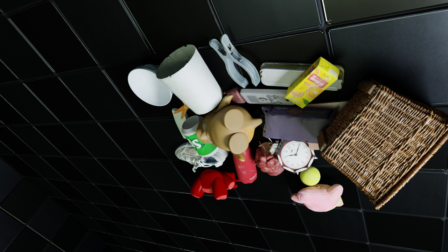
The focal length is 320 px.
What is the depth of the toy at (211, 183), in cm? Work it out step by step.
Edges: (193, 183), (237, 187)
Physical span ≈ 17.0 cm
Span in the image = √((237 - 193)² + (187 - 183)²) = 44 px
Distance from the camera = focal length · physical span / span in the image = 320 · 17.0 / 44 = 123.6 cm
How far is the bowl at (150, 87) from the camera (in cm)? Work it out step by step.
Edges: (139, 66), (162, 106)
Physical span ≈ 14.2 cm
Span in the image = √((162 - 139)² + (106 - 66)²) = 46 px
Distance from the camera = focal length · physical span / span in the image = 320 · 14.2 / 46 = 98.8 cm
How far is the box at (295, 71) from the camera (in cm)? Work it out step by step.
Edges: (259, 74), (343, 78)
Physical span ≈ 21.4 cm
Span in the image = √((343 - 259)² + (78 - 74)²) = 84 px
Distance from the camera = focal length · physical span / span in the image = 320 · 21.4 / 84 = 81.5 cm
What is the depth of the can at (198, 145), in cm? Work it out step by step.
Edges: (189, 117), (209, 156)
Physical span ≈ 15.3 cm
Span in the image = √((209 - 189)² + (156 - 117)²) = 44 px
Distance from the camera = focal length · physical span / span in the image = 320 · 15.3 / 44 = 111.3 cm
